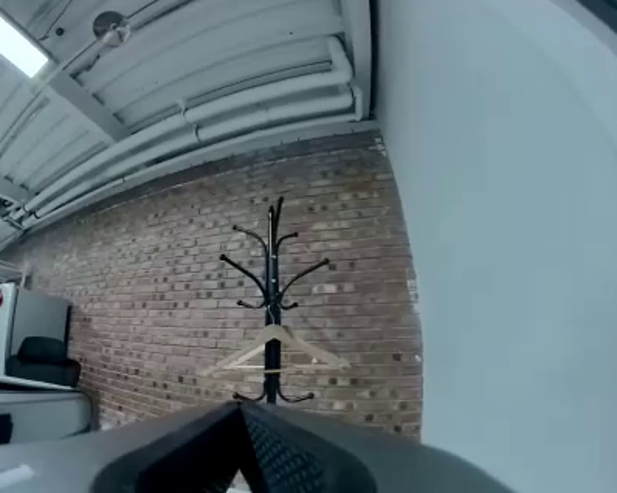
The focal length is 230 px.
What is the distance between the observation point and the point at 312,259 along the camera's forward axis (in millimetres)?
1234

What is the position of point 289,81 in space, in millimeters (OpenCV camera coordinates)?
(-57, -855, 1136)

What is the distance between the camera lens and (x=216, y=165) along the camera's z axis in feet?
5.169

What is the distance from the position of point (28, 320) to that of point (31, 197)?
202.6 cm

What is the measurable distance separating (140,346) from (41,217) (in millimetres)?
2109

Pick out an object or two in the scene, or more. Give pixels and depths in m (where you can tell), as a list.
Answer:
- rack (272, 278): 0.790 m
- hanger (268, 351)

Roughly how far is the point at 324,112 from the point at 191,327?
4.825 ft

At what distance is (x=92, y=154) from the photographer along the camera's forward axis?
1542 mm

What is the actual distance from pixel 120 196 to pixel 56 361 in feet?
4.833

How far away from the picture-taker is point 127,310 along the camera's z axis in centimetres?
122.9

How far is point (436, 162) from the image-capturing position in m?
0.847

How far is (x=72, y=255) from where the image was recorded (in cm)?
150.4

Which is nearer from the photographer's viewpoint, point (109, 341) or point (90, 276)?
point (109, 341)

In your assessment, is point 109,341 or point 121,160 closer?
point 109,341

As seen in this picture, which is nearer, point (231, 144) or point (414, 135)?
point (414, 135)

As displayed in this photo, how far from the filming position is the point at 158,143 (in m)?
1.340

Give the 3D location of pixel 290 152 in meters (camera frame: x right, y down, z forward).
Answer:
(-0.097, -0.609, 1.522)

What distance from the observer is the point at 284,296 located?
3.851 ft
